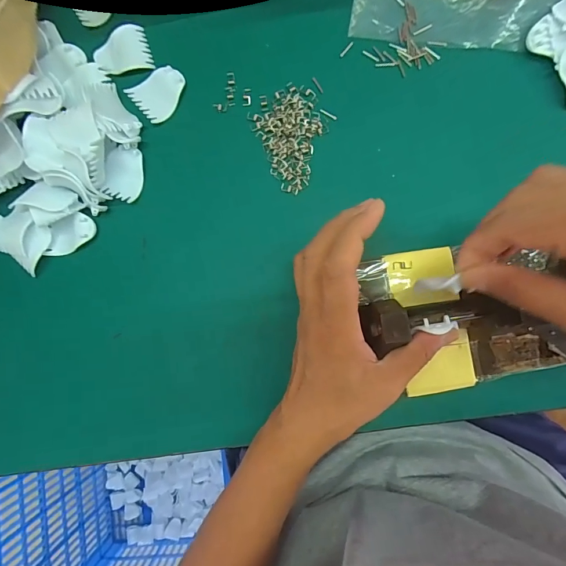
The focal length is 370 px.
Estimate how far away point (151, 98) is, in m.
0.32
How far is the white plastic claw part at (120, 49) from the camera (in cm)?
32.4
